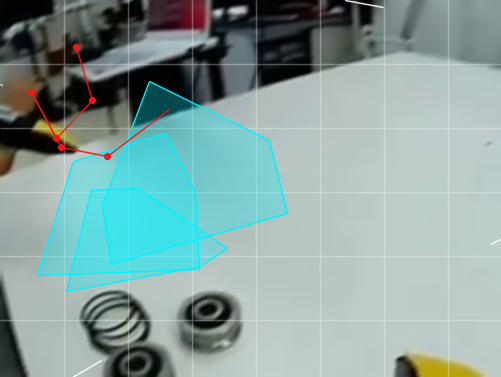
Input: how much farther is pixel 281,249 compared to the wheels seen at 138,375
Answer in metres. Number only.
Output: 0.119
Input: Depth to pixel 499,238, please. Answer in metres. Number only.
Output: 0.287
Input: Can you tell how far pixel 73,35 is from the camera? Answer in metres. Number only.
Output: 3.464
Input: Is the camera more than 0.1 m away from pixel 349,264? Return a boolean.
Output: true
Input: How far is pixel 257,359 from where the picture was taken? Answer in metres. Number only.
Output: 0.224
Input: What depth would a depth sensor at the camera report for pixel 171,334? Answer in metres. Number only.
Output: 0.245
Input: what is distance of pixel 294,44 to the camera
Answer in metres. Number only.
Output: 1.905
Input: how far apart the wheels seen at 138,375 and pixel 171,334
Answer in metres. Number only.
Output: 0.050
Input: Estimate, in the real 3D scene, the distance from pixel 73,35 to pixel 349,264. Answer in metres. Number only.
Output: 4.031
